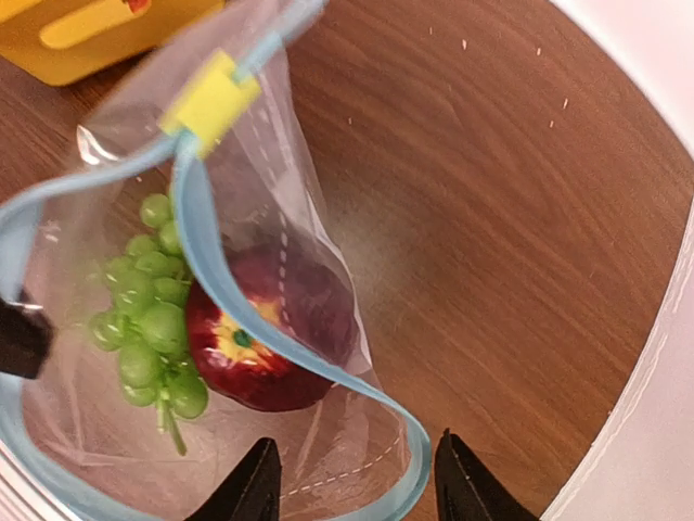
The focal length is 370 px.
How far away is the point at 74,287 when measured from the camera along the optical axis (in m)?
0.220

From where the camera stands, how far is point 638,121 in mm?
304

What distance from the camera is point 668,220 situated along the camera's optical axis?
0.299 metres

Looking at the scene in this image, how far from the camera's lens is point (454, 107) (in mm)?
270

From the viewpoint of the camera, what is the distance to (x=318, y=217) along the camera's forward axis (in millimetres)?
249

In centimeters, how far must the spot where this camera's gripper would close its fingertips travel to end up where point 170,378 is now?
8.3

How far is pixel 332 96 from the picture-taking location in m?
0.257

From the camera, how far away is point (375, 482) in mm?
240

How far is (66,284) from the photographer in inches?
8.65

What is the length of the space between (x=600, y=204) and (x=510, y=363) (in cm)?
17.0

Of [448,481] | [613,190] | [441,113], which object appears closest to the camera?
[448,481]

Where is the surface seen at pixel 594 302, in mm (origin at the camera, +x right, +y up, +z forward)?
(214, -39, 275)

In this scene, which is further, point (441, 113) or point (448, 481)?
point (441, 113)

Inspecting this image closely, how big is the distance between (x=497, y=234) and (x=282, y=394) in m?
0.210

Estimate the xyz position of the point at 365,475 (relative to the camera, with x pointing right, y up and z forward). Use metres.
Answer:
(0.010, -0.160, 0.239)

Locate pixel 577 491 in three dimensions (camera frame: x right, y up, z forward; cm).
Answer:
(22.0, -22.7, 26.3)

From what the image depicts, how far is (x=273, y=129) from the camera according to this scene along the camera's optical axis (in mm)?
248

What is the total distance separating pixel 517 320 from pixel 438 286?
73mm

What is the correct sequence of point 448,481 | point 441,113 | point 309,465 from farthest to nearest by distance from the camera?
point 441,113 > point 309,465 > point 448,481

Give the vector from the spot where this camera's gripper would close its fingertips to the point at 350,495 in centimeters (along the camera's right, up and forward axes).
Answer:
(-0.3, -12.3, 14.5)

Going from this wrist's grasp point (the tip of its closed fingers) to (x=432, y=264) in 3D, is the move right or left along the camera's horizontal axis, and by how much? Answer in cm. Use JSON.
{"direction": "right", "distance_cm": 5.5}

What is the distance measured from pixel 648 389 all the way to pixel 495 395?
0.214 m

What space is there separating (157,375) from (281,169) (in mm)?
164

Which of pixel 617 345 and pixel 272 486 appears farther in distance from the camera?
pixel 617 345

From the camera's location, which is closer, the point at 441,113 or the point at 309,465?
the point at 309,465

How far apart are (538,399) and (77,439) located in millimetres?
376

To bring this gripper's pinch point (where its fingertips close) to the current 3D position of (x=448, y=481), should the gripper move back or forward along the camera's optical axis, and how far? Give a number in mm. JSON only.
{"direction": "back", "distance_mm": 18}
